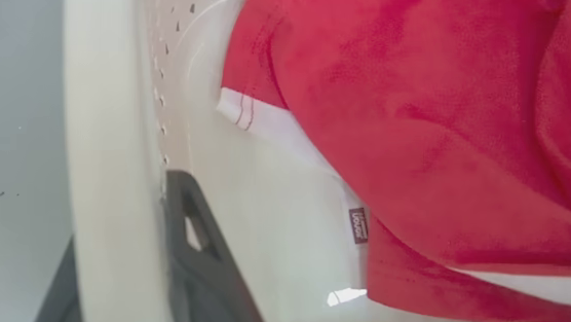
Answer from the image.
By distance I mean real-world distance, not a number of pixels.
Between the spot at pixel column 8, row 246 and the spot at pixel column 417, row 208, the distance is 7 inches.
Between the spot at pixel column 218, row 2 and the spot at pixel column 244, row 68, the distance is 1 inch.
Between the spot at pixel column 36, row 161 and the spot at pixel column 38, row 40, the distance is 2 inches.
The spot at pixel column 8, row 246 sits 8 inches from the camera.
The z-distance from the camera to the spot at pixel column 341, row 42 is 8 inches.
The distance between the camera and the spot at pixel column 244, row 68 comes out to 8 inches.
